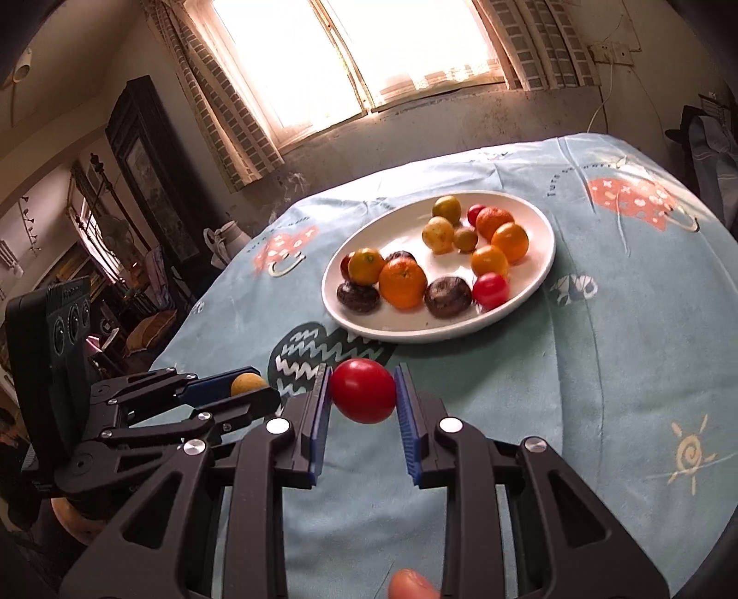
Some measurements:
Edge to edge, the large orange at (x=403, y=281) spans 1.7 in.
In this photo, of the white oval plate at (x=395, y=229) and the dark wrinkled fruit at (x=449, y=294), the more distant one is the white oval plate.
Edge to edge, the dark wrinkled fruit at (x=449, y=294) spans 1.5 in.
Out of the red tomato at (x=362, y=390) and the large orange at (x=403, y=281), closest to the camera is the red tomato.
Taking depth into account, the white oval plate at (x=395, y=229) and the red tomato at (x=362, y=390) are 12.0 in apart.
